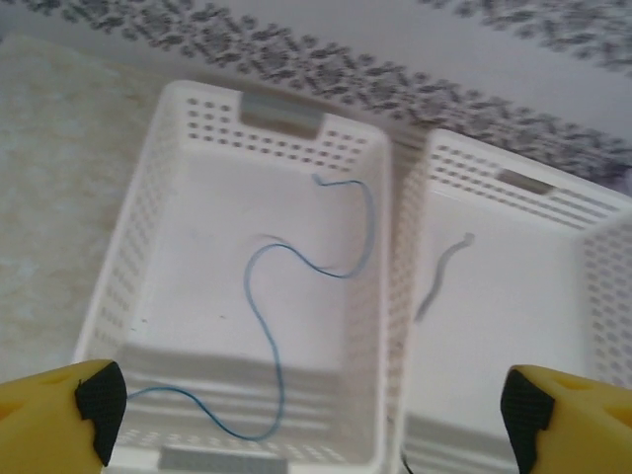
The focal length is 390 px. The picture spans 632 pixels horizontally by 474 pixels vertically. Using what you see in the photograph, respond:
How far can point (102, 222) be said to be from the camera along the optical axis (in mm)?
360

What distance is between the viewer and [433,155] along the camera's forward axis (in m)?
0.416

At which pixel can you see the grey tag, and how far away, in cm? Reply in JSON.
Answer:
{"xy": [281, 111], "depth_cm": 35.7}

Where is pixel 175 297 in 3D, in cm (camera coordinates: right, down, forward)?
(-12.0, 5.1, 34.7)

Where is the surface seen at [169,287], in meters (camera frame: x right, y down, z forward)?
(-0.126, 0.043, 0.349)

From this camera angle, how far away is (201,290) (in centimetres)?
35.4

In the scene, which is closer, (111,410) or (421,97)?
(111,410)

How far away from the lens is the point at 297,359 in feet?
1.149

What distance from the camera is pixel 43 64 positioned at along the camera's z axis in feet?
1.345

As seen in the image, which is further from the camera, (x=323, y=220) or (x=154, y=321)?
(x=323, y=220)

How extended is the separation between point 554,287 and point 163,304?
1.399ft

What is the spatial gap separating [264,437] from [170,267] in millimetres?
170

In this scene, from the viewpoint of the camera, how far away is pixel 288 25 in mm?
364

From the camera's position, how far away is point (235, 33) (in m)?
0.379

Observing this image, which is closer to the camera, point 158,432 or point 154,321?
point 158,432

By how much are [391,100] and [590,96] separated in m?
0.195

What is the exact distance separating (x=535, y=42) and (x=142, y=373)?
17.51 inches

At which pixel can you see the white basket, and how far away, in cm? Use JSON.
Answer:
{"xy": [123, 276], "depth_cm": 29.7}

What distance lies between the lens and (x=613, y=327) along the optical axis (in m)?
0.401
